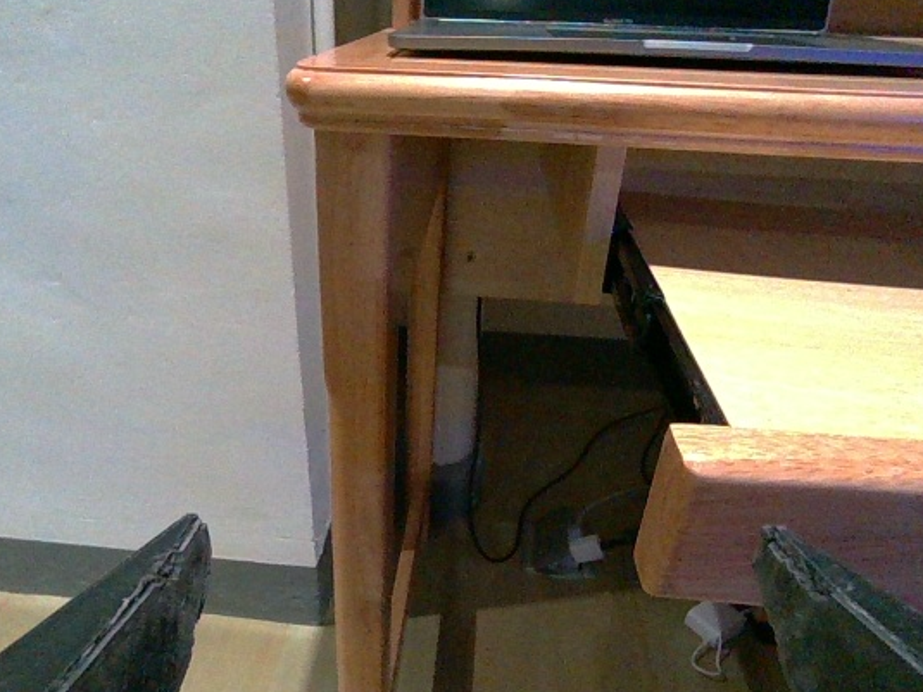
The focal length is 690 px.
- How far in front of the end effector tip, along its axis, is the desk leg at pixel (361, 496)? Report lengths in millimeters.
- About 268 millimeters, forward only.
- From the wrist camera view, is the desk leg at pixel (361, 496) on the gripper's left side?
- yes
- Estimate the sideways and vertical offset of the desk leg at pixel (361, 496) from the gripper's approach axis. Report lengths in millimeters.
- Move the gripper 45 millimeters to the left and 198 millimeters down.
